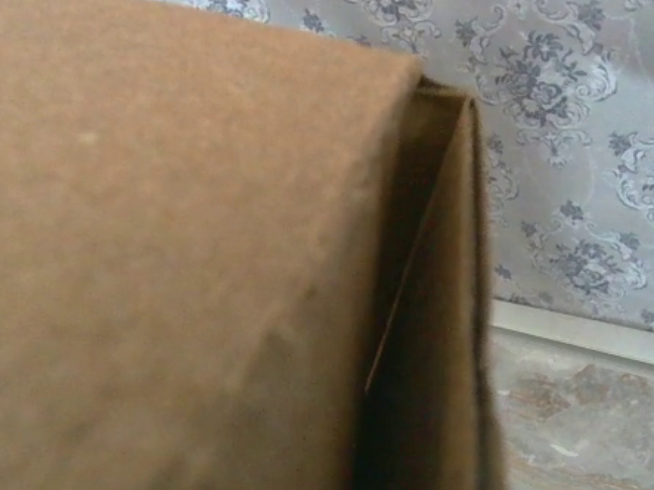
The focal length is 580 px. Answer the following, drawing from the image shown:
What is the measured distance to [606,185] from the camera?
285 mm

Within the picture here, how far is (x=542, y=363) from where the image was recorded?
34.6 centimetres

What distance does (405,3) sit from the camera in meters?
0.27

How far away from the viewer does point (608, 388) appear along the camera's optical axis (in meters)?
0.32

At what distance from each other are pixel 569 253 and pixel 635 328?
0.222ft

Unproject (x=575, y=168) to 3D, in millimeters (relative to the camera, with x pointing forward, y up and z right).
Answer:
(288, 38, 123)

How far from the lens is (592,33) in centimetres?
23.2

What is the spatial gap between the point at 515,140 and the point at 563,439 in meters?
0.16

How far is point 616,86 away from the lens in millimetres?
244

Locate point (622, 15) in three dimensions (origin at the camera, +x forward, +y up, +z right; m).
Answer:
(0.221, 0.087, 0.112)

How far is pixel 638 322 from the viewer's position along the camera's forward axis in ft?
1.14

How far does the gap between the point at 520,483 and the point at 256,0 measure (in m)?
0.30

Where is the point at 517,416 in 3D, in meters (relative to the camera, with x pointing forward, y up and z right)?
(0.330, -0.099, 0.109)

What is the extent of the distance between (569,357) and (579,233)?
7.6 centimetres

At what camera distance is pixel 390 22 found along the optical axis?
0.938ft

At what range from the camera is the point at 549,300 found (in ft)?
1.25

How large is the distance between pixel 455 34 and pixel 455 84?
0.03 metres

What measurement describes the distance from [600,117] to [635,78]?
0.082ft
